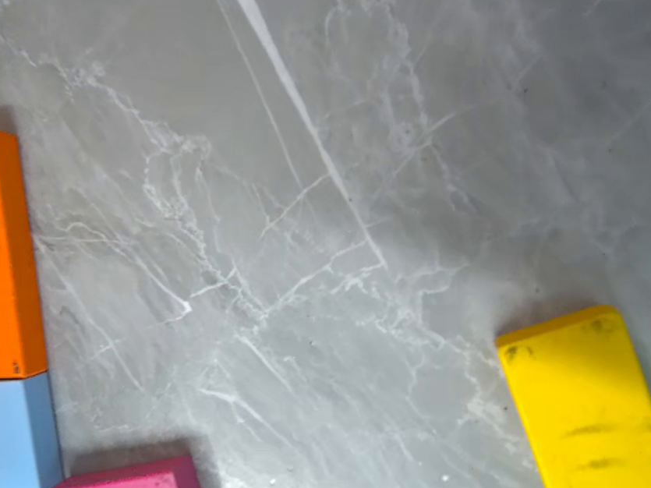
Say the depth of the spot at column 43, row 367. About 19.2 centimetres from the camera.
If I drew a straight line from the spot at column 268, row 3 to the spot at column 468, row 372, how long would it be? Estimated: 12.4 centimetres.
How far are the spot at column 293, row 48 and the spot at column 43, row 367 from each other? Roughly 14.6 centimetres.
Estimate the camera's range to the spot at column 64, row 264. 19.4 centimetres from the camera.
